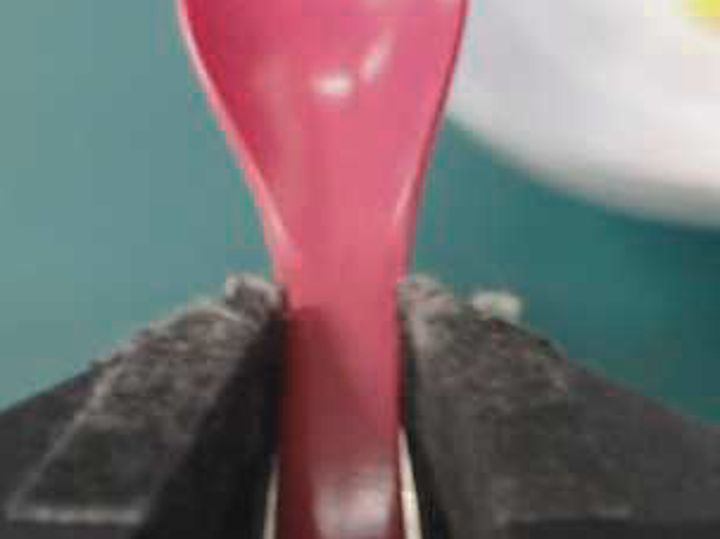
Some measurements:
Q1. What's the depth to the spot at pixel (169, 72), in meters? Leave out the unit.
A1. 0.339

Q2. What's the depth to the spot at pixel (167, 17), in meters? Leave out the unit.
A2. 0.347

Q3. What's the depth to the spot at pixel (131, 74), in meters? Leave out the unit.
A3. 0.341

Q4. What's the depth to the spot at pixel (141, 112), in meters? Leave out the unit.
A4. 0.335

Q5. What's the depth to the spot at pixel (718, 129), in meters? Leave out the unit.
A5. 0.279

